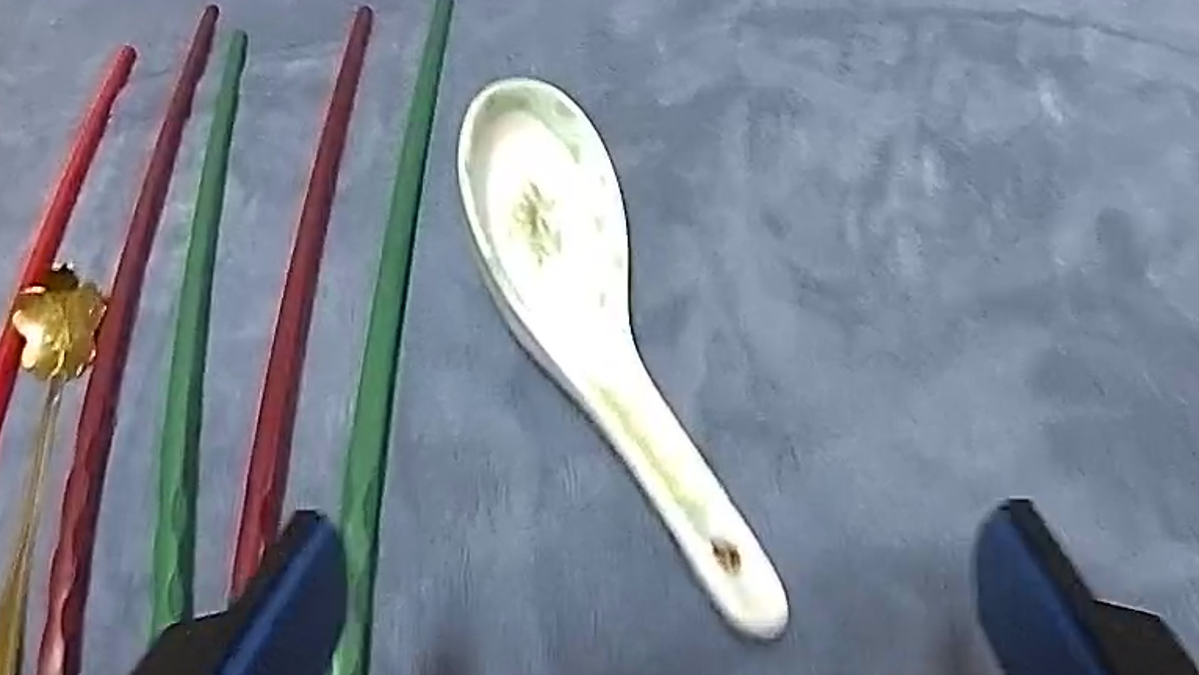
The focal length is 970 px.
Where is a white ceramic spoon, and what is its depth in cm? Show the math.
Pixel: (542, 199)
Edge pixels: (493, 83), (685, 561)
Size in pixels = sqrt((685 - 493)**2 + (561 - 83)**2) = 515 px
True size ~ 10.0 cm
Depth = focal length * true size / size in pixels = 970 * 10.0 / 515 = 18.8 cm
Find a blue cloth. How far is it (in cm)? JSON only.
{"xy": [1054, 149], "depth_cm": 20.8}
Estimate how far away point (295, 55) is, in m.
0.250
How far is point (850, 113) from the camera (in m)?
0.219
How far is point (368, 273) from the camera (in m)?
0.206
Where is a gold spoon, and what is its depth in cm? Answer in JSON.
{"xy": [54, 318], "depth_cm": 19.1}
